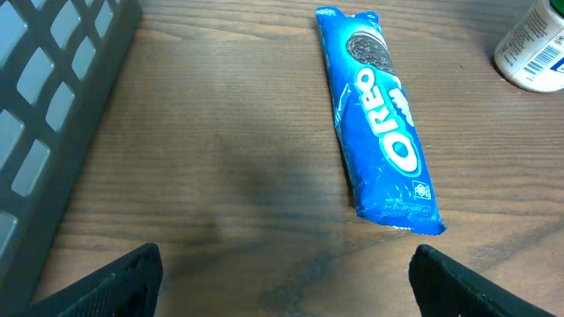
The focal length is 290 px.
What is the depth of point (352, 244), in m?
0.181
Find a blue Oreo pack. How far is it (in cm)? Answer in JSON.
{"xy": [374, 127], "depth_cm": 19.2}
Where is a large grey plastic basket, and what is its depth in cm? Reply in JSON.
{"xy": [65, 36], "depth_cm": 14.6}
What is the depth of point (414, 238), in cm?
18.5
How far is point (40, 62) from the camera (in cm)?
13.1
